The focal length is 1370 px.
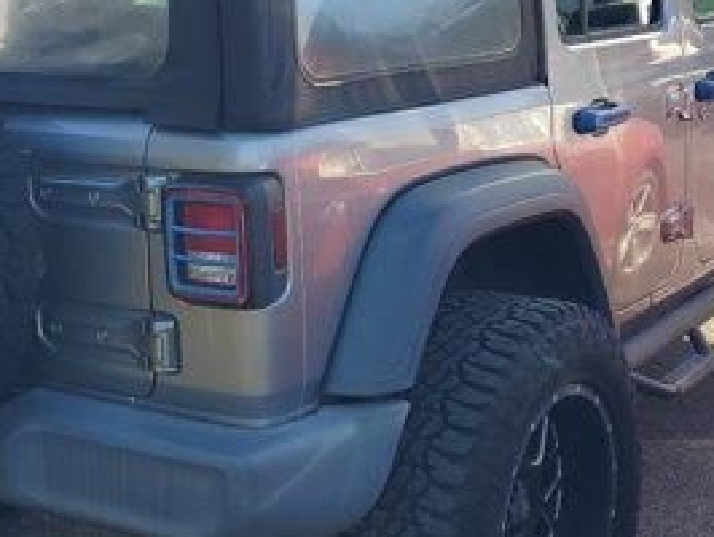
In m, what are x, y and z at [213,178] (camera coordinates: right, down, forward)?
(-0.25, -0.16, 2.37)

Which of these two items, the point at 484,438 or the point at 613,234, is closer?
the point at 484,438

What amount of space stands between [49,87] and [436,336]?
0.91 m

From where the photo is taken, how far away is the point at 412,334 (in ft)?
8.42

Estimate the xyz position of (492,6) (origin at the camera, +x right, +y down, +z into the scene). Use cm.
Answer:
(30, -57, 301)

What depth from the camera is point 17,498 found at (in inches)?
103

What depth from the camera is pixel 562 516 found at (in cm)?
309

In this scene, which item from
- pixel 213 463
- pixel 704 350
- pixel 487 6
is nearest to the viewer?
pixel 213 463

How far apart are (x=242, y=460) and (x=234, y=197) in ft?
1.49

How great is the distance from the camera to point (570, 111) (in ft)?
10.5

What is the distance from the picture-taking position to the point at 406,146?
2.66 m

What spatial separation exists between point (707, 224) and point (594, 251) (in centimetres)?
107

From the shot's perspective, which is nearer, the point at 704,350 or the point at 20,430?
the point at 20,430

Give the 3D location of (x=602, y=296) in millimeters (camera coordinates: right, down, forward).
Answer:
(567, 64, 3214)

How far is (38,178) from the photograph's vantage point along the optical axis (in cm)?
258

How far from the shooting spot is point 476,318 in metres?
2.78

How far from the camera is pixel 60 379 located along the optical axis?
2.65 meters

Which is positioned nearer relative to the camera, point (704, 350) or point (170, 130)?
point (170, 130)

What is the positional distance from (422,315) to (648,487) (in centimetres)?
183

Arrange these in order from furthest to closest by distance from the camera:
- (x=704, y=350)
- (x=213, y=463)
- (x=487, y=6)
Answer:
(x=704, y=350) > (x=487, y=6) > (x=213, y=463)

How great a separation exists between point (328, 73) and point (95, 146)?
452mm

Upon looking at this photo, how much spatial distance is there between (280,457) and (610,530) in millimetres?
1001

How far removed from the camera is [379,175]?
2.59 meters
